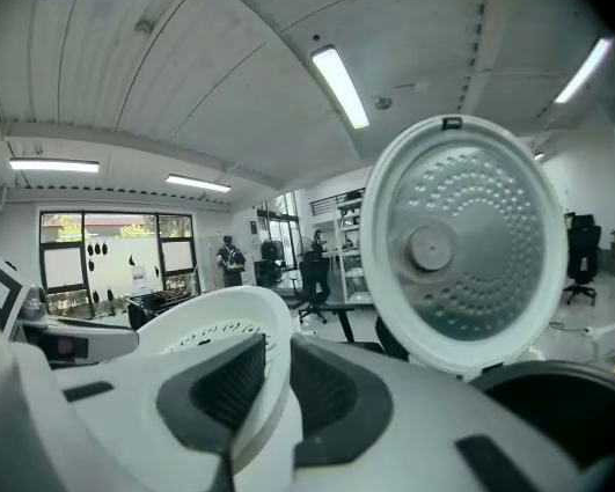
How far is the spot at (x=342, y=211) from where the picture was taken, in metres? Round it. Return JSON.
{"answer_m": 3.41}

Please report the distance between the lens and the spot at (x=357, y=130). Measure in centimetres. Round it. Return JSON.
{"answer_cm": 247}

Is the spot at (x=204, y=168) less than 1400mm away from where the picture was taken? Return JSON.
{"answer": false}

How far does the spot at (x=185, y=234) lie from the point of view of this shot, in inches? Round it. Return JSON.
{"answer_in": 146}

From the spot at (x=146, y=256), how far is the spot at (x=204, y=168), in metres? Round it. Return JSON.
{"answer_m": 2.39}

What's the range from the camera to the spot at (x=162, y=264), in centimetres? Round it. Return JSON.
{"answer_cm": 314}

